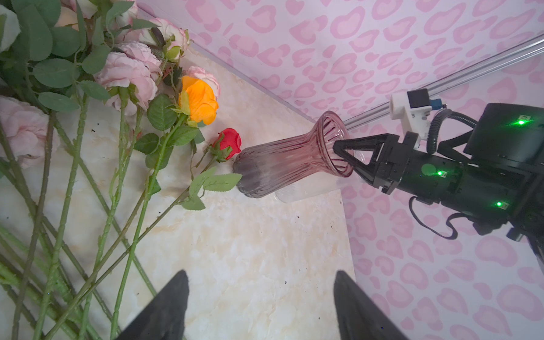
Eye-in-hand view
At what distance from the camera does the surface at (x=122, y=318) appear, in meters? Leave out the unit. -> 0.242
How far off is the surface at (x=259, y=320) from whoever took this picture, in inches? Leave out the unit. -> 15.3
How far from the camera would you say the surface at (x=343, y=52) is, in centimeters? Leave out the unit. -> 53.3
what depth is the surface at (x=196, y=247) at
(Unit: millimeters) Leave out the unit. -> 330
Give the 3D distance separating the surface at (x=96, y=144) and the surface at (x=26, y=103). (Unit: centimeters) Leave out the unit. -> 7.5
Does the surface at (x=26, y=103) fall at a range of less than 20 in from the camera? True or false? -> true
